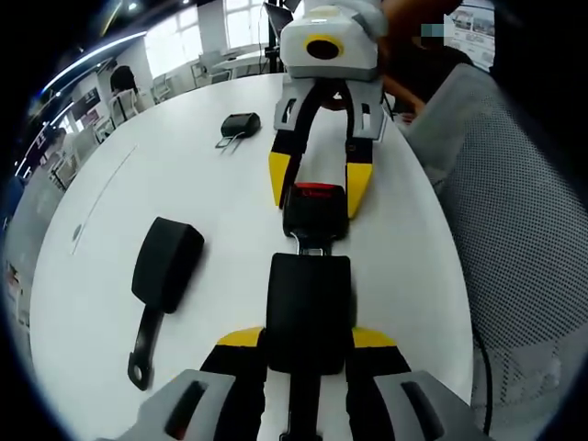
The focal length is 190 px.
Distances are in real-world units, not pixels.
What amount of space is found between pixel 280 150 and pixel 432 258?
16.6 centimetres

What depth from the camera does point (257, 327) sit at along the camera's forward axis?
0.367ft

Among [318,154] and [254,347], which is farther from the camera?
[318,154]

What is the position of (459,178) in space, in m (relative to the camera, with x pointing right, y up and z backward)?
(0.193, 0.071, -0.176)

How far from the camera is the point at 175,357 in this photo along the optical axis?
0.11 meters

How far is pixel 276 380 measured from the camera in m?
0.10

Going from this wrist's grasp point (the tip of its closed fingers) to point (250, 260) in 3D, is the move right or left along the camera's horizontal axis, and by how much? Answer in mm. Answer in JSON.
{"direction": "left", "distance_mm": 46}

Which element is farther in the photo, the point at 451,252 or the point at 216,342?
the point at 451,252

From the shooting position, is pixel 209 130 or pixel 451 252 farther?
pixel 209 130

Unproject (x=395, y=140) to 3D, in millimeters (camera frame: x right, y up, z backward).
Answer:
(139, 144, -245)

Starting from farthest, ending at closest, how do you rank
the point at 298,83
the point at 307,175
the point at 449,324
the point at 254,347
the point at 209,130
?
the point at 209,130
the point at 307,175
the point at 298,83
the point at 449,324
the point at 254,347

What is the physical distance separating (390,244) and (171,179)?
27.0 cm

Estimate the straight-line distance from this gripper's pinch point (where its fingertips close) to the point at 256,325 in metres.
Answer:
0.04

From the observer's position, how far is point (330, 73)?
124 millimetres

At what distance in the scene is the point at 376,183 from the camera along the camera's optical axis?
0.634 feet

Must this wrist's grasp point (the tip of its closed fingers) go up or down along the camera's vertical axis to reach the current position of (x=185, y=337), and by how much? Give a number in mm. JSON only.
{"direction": "down", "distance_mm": 20}

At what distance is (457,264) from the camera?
142mm

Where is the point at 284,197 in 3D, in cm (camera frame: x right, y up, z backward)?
(-1.7, 3.5, -17.3)

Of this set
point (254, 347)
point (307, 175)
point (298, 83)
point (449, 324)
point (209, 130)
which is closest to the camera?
point (254, 347)

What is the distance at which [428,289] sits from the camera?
0.435 feet

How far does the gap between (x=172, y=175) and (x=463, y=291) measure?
1.188 feet

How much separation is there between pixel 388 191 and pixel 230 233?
0.530ft

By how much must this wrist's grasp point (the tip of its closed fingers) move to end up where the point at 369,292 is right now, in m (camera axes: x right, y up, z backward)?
(0.046, 0.016, -0.019)

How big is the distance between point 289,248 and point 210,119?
32.6 cm

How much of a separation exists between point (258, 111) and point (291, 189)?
0.827ft

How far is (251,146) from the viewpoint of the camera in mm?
233

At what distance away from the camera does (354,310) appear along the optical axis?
0.13m
